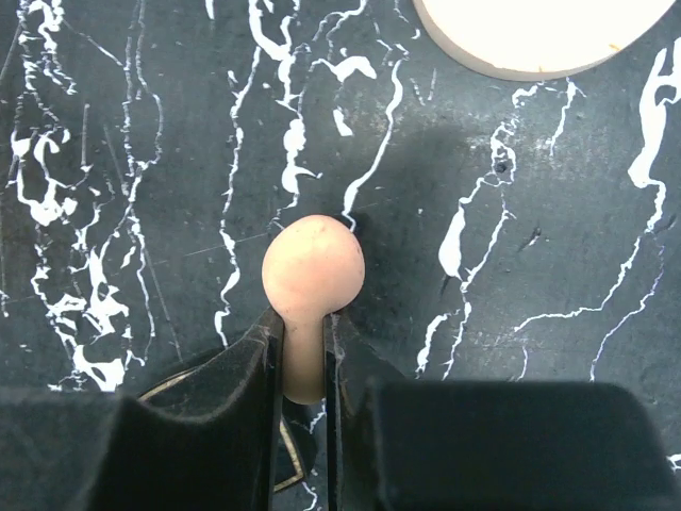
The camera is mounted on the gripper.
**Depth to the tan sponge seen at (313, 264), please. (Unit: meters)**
about 0.13 m

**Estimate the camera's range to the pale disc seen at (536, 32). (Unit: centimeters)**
about 15 cm

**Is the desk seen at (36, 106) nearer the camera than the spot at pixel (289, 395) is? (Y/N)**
N

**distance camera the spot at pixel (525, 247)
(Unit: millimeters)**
about 177 mm

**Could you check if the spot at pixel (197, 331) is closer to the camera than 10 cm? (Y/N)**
N

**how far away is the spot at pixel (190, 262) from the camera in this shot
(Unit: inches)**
about 8 in

